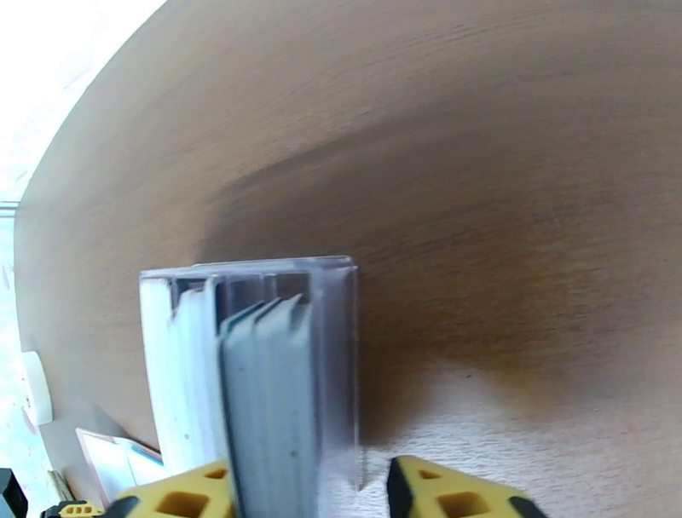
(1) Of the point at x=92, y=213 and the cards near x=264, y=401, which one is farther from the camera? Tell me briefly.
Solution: It would be the point at x=92, y=213.
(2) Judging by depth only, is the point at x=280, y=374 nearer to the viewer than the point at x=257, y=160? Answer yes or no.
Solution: yes
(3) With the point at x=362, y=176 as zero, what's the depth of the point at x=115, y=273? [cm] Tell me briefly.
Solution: 9.5 centimetres farther.
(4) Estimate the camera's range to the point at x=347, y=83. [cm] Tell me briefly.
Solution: It's roughly 13.6 centimetres from the lens.
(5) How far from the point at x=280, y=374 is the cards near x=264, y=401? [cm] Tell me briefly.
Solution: That's roughly 0.6 centimetres.
